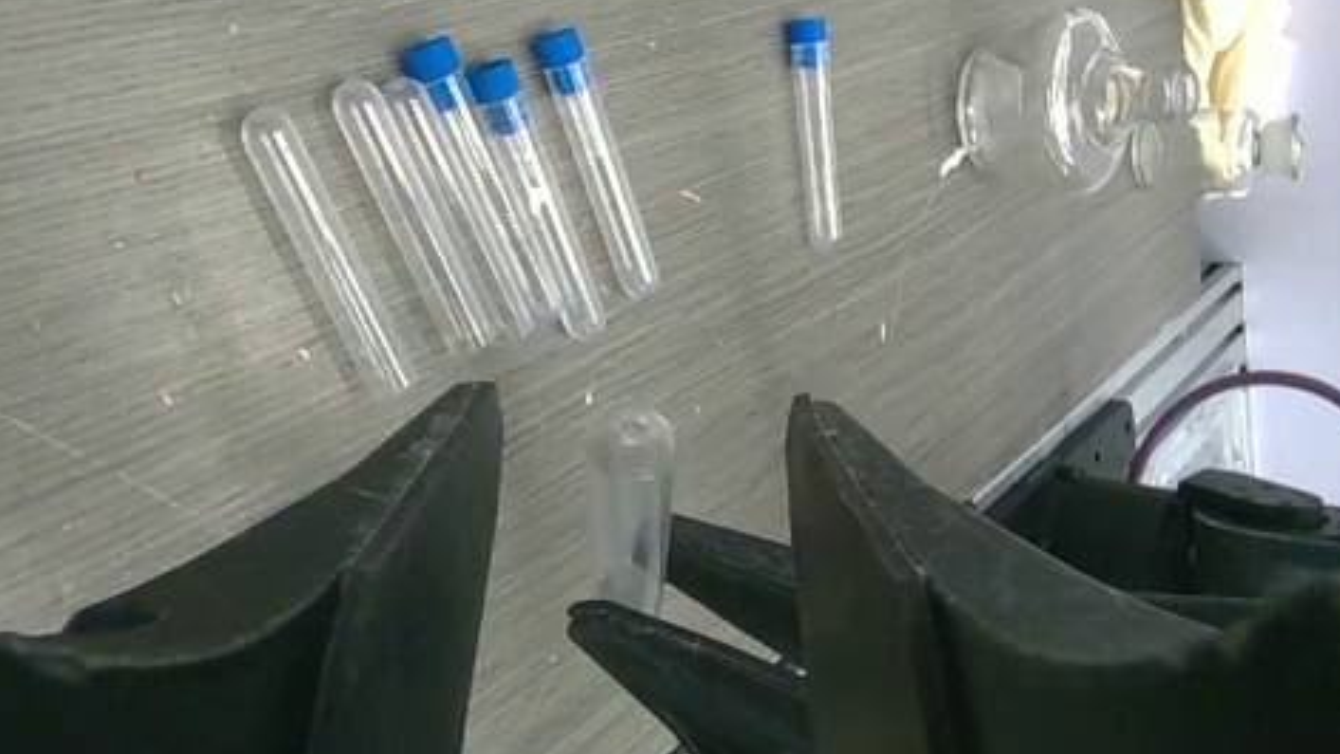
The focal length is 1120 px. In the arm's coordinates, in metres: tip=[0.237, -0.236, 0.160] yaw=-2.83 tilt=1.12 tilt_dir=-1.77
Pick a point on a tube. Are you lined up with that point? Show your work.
Tube: pixel (271, 137)
Going straight down, the gripper lands at: (182, 365)
Gap right in the image ≈ 0.018 m
Gap up in the image ≈ 0.054 m
Image right, in the arm's axes = (cos(yaw), sin(yaw)) = (cos(-2.83), sin(-2.83)) = (-0.952, -0.307)
Image up, in the arm's axes = (-sin(yaw), cos(yaw)) = (0.307, -0.952)
Move = gap right × image right + gap up × image up = 0.018 × (-0.952, -0.307) + 0.054 × (0.307, -0.952) = (-0.001, -0.057) m
Target = tip + move = (0.237, -0.236) + (-0.001, -0.057) = (0.236, -0.293) m
Distance to move = √((-0.001)² + (-0.057)²) = 0.057 m
Lined up (within 0.02 m)? 0.057 ≥ 0.02, so no
